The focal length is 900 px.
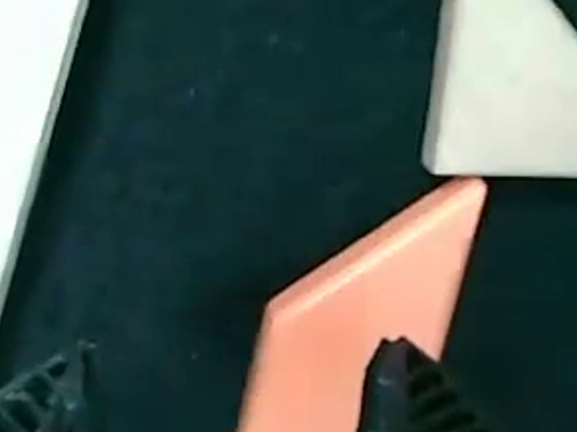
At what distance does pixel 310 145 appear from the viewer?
13.8 centimetres

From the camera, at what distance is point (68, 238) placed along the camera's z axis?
13.7cm

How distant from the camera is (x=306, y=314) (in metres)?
0.14

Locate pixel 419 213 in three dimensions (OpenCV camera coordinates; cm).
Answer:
(1.9, 0.0, 13.9)

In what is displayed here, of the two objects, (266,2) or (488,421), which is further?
(266,2)

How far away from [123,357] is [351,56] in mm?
58

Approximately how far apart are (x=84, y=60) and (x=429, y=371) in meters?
0.07

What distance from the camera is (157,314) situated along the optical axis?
0.14m

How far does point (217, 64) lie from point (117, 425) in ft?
0.20

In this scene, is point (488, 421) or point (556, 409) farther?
point (556, 409)

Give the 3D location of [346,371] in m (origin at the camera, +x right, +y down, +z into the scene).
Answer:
(0.009, 0.024, 0.142)

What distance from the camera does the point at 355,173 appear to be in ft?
0.46

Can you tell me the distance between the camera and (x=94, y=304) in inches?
5.49

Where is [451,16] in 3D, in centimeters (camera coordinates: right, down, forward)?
(2.2, -2.8, 13.3)

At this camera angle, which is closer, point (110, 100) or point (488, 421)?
point (488, 421)

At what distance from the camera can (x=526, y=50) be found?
0.428ft

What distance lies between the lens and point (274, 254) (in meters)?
0.14

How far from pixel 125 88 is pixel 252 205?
2.6 cm

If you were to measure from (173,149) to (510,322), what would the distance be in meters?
0.06

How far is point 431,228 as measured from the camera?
13.8cm

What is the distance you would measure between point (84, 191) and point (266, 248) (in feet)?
0.10
